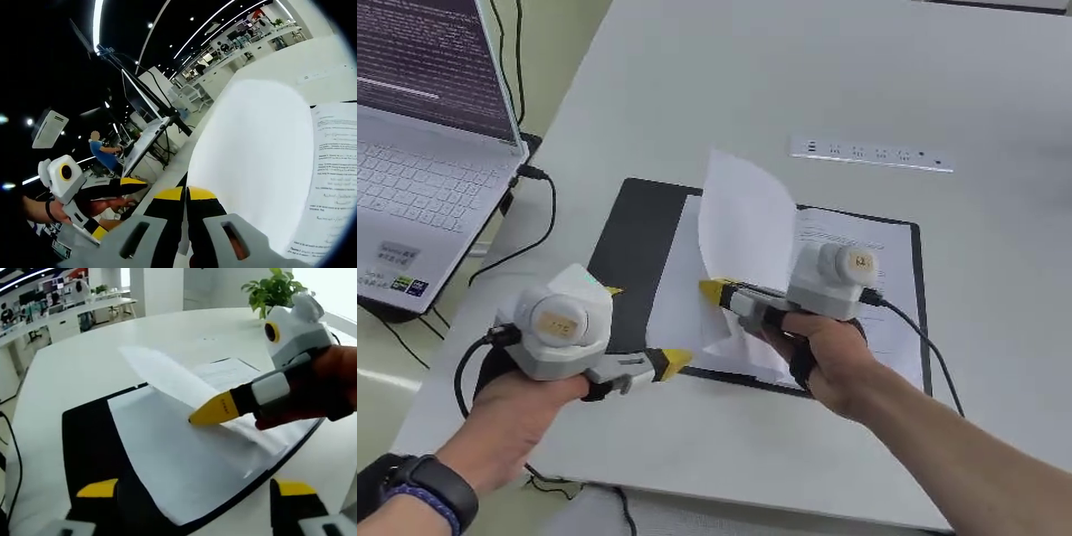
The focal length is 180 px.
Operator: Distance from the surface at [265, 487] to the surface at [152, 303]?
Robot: About 2.95 metres apart.
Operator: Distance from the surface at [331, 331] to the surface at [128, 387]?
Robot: About 1.69 metres apart.
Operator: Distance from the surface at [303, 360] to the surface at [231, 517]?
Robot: About 0.19 metres apart.
